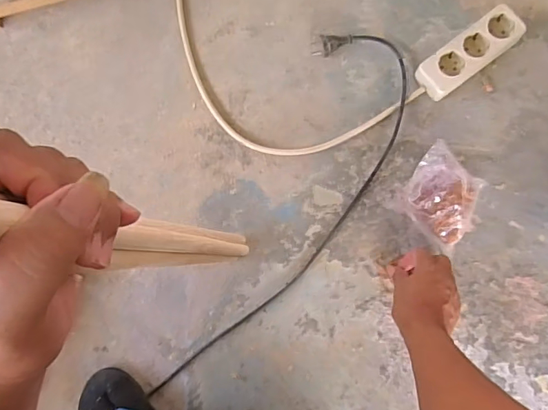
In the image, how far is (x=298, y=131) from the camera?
2.397 feet

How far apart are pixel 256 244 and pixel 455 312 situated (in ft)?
0.969

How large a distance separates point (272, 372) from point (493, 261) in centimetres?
36.2

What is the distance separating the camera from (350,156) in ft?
2.357

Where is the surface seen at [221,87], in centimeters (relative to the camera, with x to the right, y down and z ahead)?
(-8.3, -18.7, 74.5)

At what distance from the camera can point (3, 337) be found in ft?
0.563

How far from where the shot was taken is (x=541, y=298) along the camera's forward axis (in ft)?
2.187

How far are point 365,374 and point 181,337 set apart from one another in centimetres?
27.8

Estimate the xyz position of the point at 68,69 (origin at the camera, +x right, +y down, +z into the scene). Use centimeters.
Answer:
(-34.1, -22.4, 77.8)

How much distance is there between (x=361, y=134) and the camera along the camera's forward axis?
0.718 meters

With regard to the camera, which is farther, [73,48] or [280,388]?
[73,48]

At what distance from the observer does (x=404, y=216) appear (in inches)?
27.63

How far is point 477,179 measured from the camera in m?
0.678

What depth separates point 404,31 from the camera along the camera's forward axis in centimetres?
74.5

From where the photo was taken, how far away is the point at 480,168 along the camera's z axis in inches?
26.95

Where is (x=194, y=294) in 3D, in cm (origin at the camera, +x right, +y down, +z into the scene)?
(-12.3, 13.8, 72.0)

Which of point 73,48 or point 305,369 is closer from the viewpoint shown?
point 305,369

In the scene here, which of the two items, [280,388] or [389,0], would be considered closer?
[280,388]

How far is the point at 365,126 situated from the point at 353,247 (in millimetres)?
185

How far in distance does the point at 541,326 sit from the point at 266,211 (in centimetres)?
42.6

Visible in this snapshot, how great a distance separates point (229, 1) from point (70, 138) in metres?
0.343
